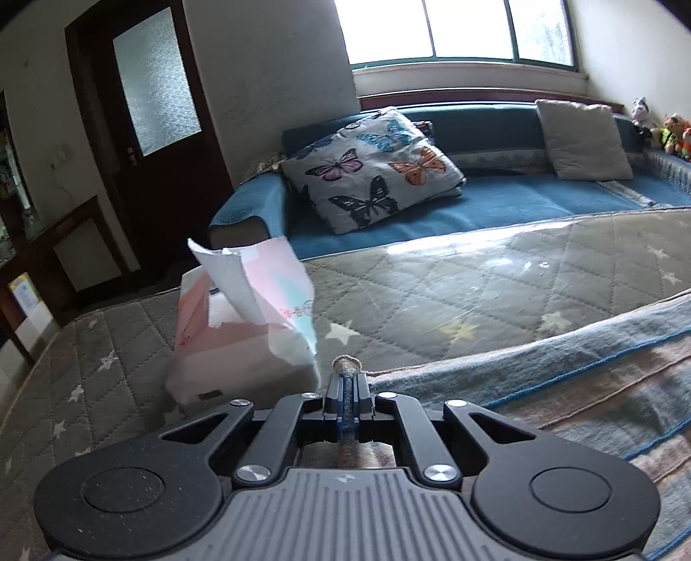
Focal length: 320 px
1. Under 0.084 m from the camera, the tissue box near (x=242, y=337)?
nope
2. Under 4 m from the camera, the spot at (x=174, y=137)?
yep
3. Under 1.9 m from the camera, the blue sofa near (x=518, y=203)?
yep
